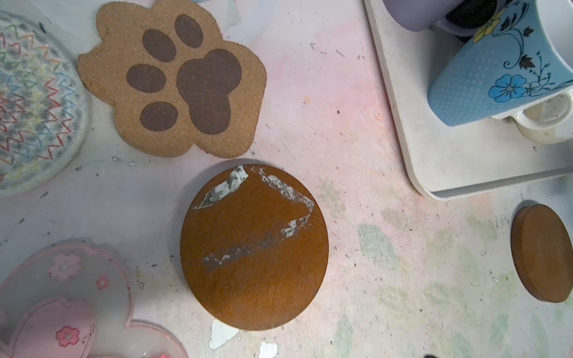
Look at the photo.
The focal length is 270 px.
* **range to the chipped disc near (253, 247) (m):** 0.188
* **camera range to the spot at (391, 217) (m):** 0.256
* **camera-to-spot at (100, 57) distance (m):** 0.186
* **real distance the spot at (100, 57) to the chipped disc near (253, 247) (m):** 0.154
